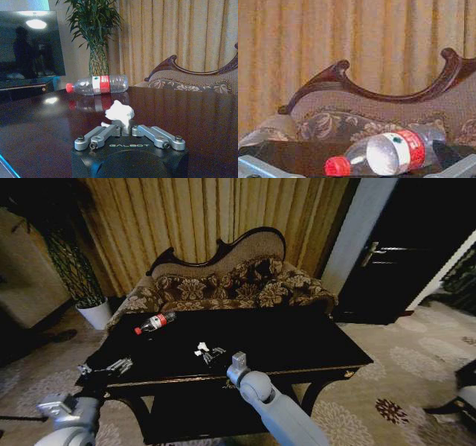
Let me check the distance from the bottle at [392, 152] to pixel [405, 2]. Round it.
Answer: 1.9 meters
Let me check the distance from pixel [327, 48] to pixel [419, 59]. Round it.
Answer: 0.6 meters
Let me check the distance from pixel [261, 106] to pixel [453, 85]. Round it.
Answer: 1.3 meters
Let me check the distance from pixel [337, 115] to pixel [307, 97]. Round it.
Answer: 0.3 meters
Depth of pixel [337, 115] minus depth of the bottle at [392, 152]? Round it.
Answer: 1.1 meters
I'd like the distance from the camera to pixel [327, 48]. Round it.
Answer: 2.3 meters
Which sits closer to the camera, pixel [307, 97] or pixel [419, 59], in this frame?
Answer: pixel [307, 97]
